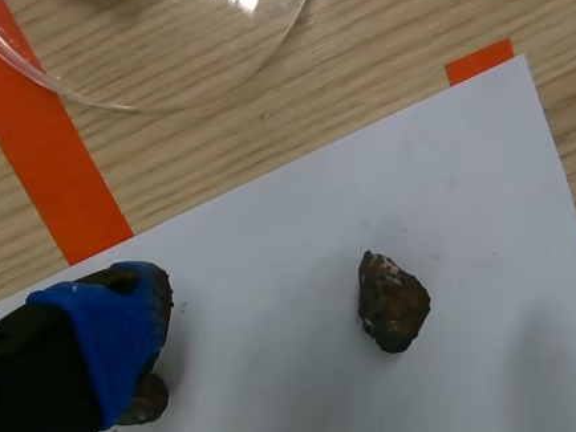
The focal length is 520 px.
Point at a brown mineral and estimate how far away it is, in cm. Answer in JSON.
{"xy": [393, 301], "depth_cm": 13.4}
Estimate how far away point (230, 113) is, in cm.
13.8
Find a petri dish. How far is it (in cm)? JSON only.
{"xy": [266, 39], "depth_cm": 13.5}
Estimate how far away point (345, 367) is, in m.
0.16
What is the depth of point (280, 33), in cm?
13.5
